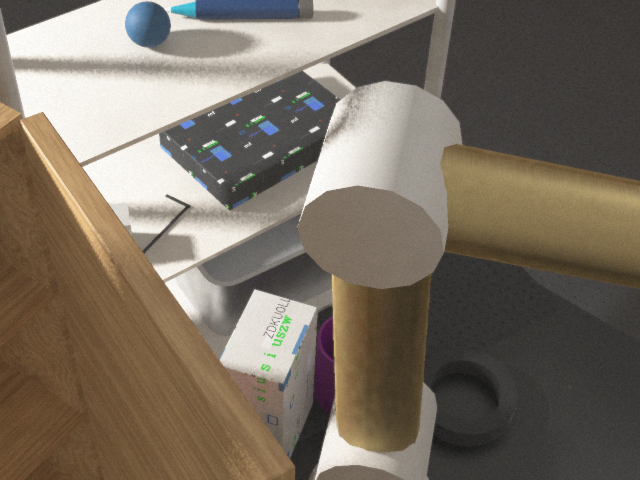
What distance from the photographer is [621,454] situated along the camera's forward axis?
3.557ft

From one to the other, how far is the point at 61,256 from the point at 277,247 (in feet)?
2.163

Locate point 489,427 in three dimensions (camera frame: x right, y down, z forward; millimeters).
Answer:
(176, 194, 1072)

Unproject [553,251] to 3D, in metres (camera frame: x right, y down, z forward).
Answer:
(0.154, 0.008, 0.682)

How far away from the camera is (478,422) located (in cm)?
107.6

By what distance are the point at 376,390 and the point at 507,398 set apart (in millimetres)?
329

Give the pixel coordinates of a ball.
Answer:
[147,24]

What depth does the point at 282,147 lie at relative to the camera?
1.062 metres

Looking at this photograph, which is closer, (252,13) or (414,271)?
(414,271)

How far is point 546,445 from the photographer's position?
42.85 inches

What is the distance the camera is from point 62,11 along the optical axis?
2952 mm

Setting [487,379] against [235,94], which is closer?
[235,94]

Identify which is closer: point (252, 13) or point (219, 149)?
point (252, 13)

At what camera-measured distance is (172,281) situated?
3.981 ft

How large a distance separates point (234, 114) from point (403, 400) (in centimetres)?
40.4

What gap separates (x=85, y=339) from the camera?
642 mm

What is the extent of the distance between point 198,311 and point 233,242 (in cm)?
19.3

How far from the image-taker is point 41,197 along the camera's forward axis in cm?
58.0
